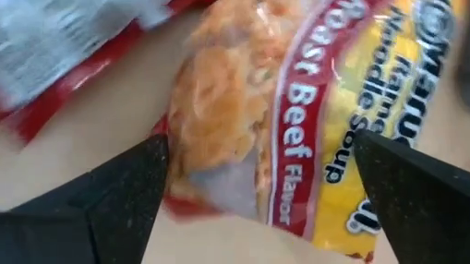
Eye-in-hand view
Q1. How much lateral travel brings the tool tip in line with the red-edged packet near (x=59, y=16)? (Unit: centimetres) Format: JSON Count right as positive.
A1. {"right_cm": -6.2}

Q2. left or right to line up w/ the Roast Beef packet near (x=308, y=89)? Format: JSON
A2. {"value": "right"}

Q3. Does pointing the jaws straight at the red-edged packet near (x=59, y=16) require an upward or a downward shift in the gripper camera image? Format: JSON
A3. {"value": "up"}

